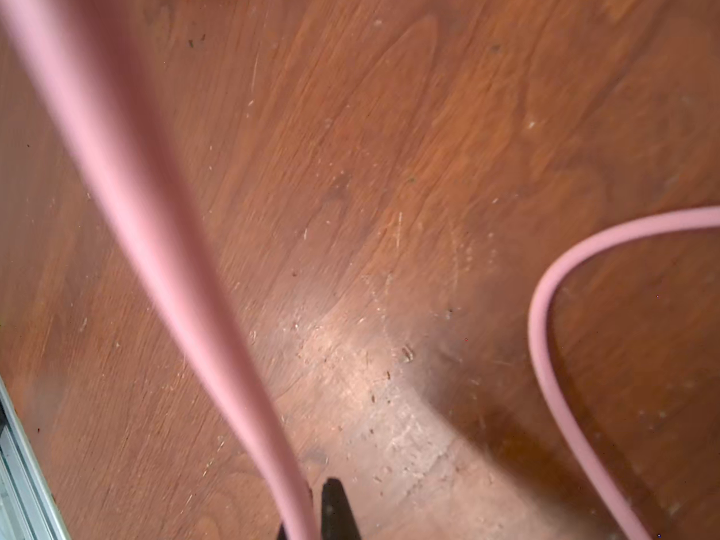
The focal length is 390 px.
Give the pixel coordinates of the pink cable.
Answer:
(538,329)

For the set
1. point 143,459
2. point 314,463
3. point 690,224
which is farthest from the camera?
point 143,459

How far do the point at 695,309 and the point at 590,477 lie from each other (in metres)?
0.046

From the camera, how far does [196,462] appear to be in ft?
0.583

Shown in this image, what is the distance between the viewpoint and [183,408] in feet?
0.596

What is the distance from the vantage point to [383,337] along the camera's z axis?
133 mm

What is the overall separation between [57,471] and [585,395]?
0.321 metres

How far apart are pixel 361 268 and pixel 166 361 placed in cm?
12.0

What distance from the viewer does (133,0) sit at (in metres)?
0.195

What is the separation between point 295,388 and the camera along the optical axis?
0.150 metres

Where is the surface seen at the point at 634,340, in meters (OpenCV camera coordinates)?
(0.066, 0.016, 0.103)

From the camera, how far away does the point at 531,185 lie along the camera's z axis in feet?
0.369

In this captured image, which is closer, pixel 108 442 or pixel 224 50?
pixel 224 50

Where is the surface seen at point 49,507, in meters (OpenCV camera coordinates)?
(-0.225, 0.161, 0.251)

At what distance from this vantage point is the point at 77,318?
0.229 m

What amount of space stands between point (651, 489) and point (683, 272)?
1.94 inches

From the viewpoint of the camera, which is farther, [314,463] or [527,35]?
[314,463]

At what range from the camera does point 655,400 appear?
0.331 ft
